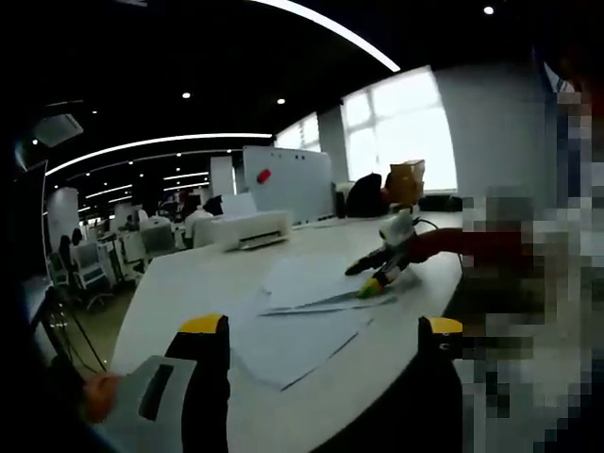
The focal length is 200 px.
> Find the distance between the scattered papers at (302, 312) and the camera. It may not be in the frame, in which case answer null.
34.9 centimetres.
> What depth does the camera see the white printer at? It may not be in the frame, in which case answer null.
92.4 centimetres.
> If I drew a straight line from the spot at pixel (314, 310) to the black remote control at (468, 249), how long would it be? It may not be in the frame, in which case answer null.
null
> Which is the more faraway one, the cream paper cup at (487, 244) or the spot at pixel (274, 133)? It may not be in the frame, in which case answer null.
null
